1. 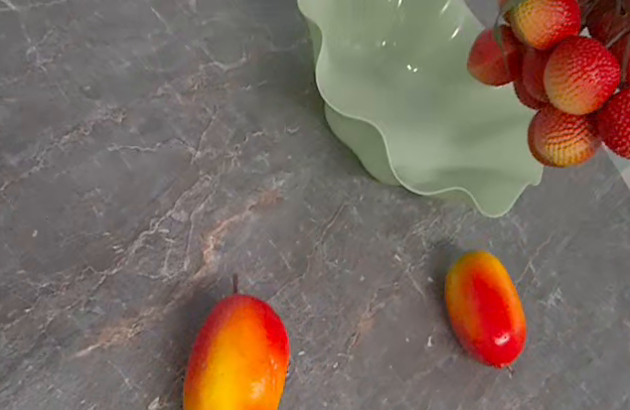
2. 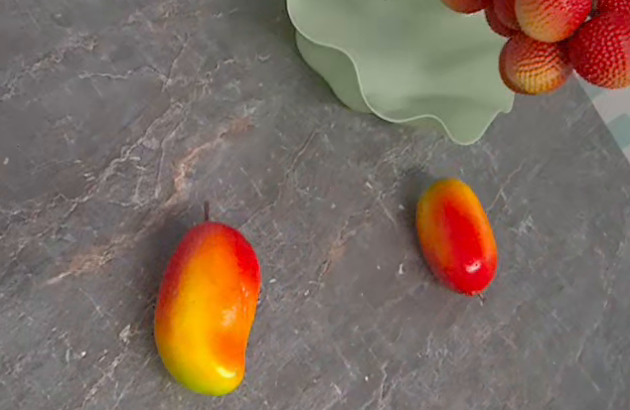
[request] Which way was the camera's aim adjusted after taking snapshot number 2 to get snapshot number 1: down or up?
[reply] Up.
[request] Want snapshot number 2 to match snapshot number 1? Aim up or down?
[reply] Up.
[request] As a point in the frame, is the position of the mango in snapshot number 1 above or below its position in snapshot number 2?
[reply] Below.
